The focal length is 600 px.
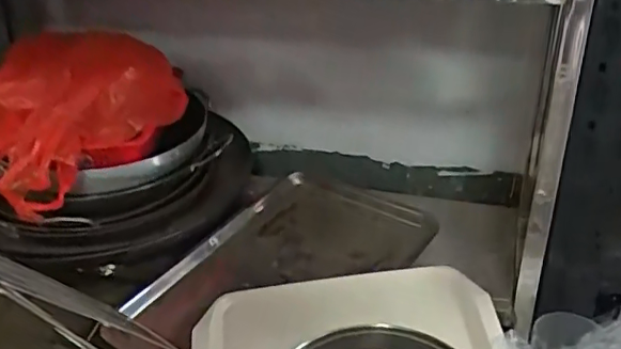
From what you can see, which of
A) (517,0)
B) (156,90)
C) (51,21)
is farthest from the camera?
(51,21)

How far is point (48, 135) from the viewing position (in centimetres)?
89.6

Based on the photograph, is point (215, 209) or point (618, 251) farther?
point (215, 209)

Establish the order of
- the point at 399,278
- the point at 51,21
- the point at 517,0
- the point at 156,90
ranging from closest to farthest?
the point at 517,0
the point at 399,278
the point at 156,90
the point at 51,21

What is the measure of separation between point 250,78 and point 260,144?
0.157m

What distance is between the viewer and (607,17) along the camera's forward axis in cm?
73.2

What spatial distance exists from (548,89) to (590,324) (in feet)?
1.472

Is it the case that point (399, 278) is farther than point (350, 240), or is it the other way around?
point (350, 240)

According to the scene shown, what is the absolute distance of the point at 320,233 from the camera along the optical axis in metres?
1.083

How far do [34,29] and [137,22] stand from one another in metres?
0.221

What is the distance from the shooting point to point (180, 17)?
135.7cm

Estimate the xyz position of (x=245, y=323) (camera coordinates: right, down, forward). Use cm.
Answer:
(-9.2, 21.2, 85.2)

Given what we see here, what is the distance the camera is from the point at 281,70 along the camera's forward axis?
4.198ft

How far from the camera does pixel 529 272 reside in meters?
0.942

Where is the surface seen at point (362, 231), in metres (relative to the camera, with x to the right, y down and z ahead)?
(0.092, 0.100, 1.053)

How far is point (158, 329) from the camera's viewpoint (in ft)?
2.900

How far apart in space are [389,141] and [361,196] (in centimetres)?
25.7

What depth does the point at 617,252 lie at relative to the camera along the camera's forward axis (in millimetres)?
801

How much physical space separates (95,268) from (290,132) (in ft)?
1.711

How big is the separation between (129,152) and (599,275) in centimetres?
72.9

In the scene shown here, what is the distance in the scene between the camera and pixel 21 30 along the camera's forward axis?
53.38 inches

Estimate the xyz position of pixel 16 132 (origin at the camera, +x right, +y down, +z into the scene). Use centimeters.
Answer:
(-41.6, -5.8, 87.8)

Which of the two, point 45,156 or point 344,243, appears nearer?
point 45,156
